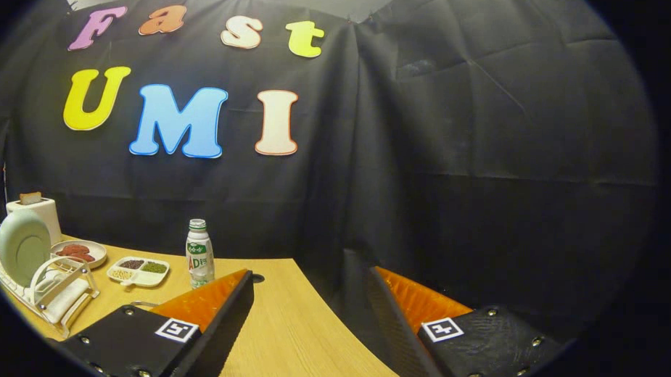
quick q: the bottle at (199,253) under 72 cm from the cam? Yes
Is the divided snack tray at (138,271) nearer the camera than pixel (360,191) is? Yes
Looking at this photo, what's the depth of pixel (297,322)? 37.3 cm
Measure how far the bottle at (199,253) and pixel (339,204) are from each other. 61.4 cm
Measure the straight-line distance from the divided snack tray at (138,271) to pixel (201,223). 24.8 cm
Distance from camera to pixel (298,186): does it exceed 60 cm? Yes
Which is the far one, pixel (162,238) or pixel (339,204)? Pixel (339,204)
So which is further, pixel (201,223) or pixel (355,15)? Pixel (355,15)
